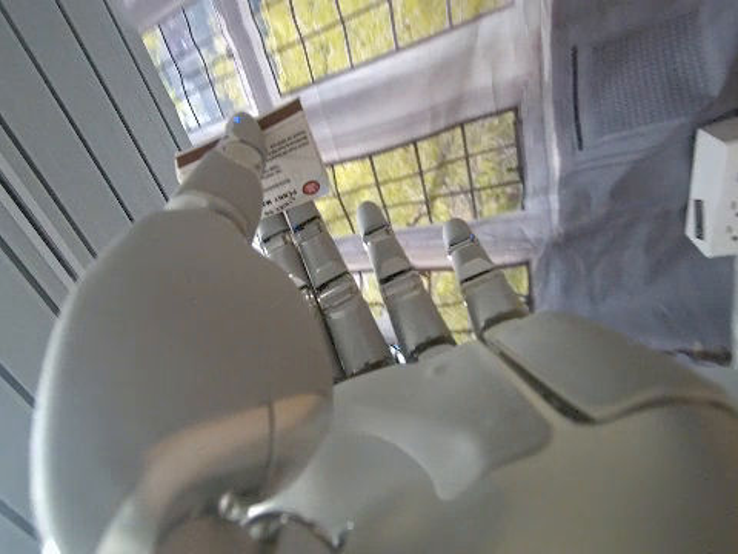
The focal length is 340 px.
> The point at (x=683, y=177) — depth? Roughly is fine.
52 centimetres
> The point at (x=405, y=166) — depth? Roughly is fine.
57 centimetres
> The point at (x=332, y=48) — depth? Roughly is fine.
49 centimetres
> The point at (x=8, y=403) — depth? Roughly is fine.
89 centimetres
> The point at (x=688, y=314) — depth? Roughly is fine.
58 centimetres
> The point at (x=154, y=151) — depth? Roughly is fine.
126 centimetres
